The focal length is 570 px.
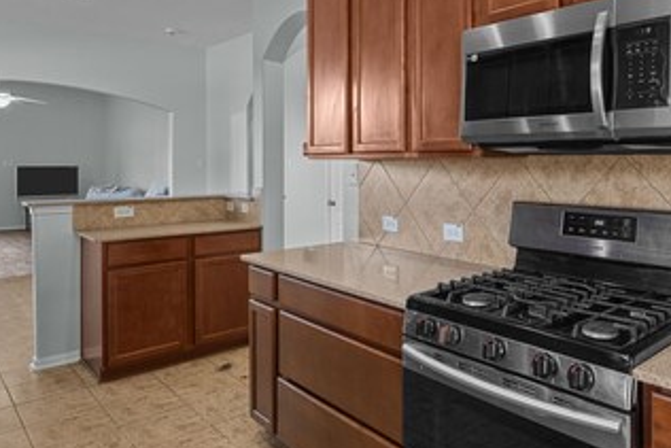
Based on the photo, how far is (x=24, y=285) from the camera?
7.23 m

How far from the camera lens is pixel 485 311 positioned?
5.16 feet

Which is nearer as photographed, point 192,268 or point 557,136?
point 557,136

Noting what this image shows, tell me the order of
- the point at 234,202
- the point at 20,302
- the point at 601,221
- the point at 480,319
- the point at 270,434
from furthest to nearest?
the point at 20,302 > the point at 234,202 > the point at 270,434 > the point at 601,221 > the point at 480,319

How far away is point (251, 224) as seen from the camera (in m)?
4.51

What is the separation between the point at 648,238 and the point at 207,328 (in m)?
3.26

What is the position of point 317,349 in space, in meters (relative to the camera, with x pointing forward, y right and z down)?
(2.42, -0.04, 0.49)

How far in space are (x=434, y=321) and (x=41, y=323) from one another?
343 cm

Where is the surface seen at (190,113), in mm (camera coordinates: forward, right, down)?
(8810, -2012, -1656)

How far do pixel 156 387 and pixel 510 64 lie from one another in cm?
304

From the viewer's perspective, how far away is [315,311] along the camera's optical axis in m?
2.39

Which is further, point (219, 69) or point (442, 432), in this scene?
point (219, 69)

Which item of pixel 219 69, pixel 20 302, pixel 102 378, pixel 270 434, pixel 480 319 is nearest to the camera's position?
pixel 480 319

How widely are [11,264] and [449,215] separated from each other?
7.69m

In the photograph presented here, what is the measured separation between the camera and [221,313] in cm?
434

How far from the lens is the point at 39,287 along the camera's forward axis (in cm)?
432

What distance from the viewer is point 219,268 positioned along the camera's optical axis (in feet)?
14.1

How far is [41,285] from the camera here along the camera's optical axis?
14.2 ft

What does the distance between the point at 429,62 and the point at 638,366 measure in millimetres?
1408

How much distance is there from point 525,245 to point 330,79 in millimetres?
1305

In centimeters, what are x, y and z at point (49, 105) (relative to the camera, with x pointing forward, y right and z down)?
(1278, -557, -250)

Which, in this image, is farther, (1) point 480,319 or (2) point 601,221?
(2) point 601,221

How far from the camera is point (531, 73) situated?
172 centimetres
